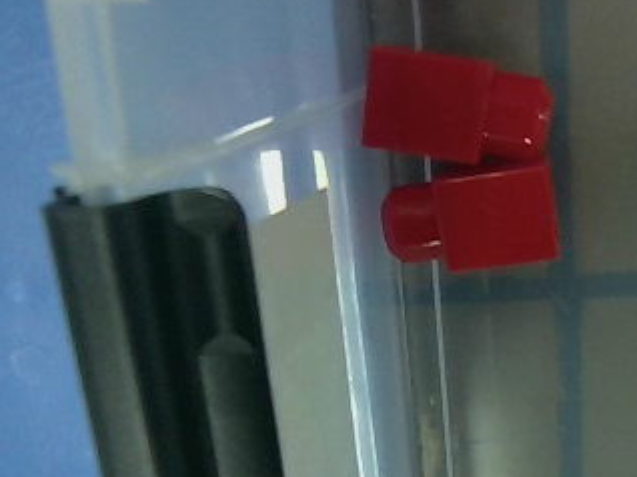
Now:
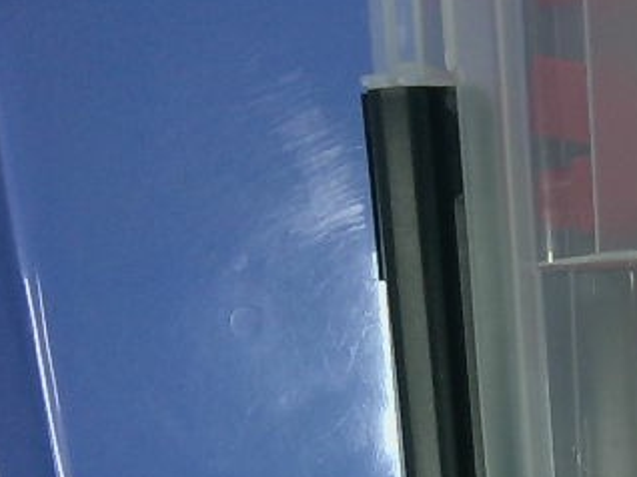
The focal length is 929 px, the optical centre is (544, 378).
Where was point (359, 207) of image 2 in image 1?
hidden
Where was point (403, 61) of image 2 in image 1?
[99, 157]
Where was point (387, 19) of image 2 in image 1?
[70, 90]
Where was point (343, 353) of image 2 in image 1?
hidden
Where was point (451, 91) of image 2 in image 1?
[180, 201]
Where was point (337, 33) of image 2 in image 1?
out of view
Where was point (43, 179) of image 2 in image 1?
out of view
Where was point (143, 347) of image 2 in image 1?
out of view
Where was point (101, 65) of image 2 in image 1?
out of view
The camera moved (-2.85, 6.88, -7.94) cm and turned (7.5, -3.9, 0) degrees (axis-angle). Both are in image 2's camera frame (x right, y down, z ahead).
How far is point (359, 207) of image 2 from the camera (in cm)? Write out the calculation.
Match in image 1: hidden, so can't triangulate
Estimated depth ~ 42.8 cm
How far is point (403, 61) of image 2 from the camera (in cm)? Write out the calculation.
Match in image 1: (99, 157)
Lens distortion: small
Corrected for the turn = (99, 157) rotated by (-7.5, 3.9, 0) degrees = (183, 287)
Shift in y = 287 - 61 = 226 px
Pixels from centre = 287 - 378 = -91 px
Depth = (focal length * move down - pixels from centre * move ahead) / shift = (929 * 6.88 - (-91) * (-7.94)) / 226 = (6391.52 - 722.54) / 226 = 5668.98 / 226 = 25.1 cm
